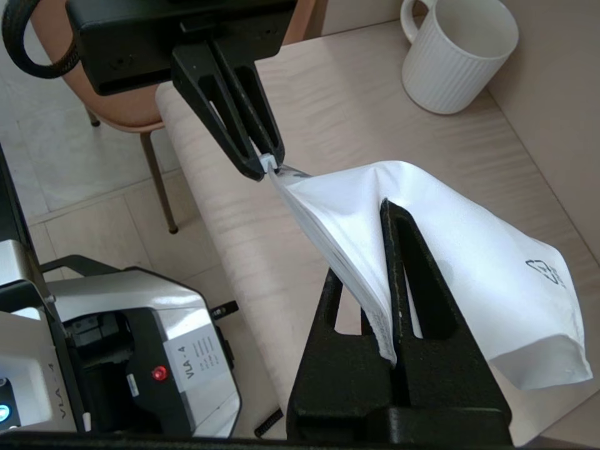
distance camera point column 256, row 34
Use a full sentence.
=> Seen from the camera, point column 256, row 34 lies at a depth of 9.1 inches.
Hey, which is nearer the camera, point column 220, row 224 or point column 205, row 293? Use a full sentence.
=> Between point column 220, row 224 and point column 205, row 293, the one more in the foreground is point column 220, row 224.
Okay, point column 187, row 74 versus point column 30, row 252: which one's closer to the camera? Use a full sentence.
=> Looking at point column 187, row 74 and point column 30, row 252, what sits nearer the lens is point column 187, row 74.
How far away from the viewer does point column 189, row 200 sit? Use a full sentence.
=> Point column 189, row 200 is at a depth of 50.8 inches.
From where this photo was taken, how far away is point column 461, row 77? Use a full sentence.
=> In camera coordinates, point column 461, row 77 has a depth of 15.4 inches.
